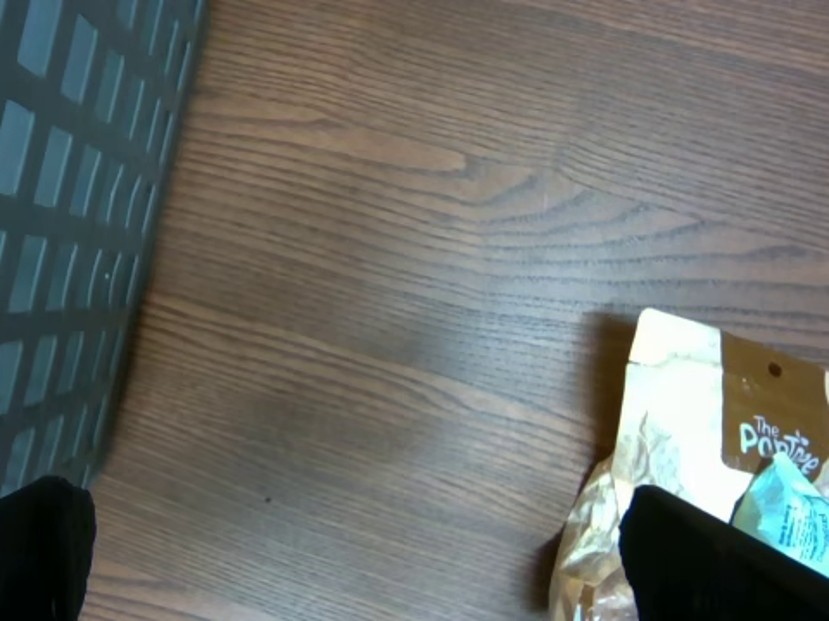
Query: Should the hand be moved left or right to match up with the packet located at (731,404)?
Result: right
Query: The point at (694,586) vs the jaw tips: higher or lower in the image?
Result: lower
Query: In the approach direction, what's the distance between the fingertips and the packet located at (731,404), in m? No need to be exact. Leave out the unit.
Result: 0.14
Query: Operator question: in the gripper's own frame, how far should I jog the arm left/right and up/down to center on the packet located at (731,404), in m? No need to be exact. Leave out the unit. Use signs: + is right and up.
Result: (0.18, -0.08)
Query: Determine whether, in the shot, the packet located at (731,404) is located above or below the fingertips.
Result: above
